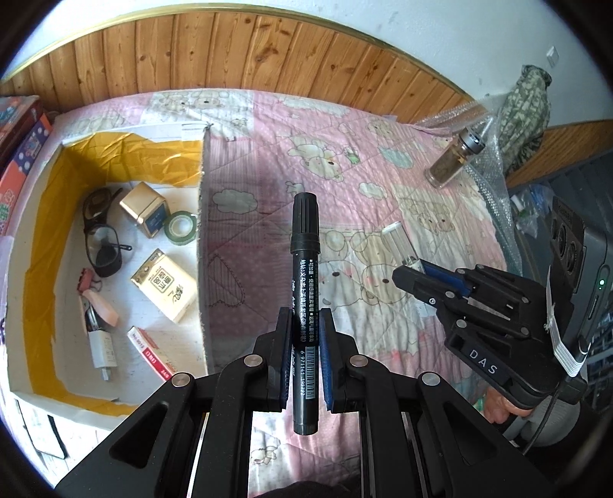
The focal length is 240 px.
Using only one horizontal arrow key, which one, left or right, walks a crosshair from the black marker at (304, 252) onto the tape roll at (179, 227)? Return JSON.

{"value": "left"}

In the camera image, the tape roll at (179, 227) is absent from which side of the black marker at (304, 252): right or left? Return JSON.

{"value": "right"}

